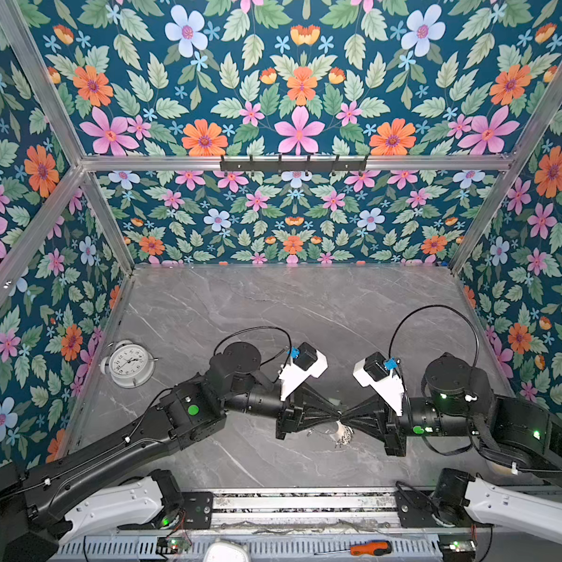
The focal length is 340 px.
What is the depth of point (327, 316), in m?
1.090
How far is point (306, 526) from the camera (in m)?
0.747
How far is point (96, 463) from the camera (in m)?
0.437
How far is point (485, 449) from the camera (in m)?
0.441
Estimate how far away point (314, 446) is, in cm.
84.5
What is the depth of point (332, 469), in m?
0.816
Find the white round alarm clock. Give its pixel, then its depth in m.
(129, 364), 0.942 m
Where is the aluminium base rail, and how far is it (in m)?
(264, 509), 0.769 m
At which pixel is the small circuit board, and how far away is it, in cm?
(162, 542), 72.7 cm
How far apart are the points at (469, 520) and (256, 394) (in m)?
0.490
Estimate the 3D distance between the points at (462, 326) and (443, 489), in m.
0.562
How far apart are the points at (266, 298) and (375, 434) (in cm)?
65.7
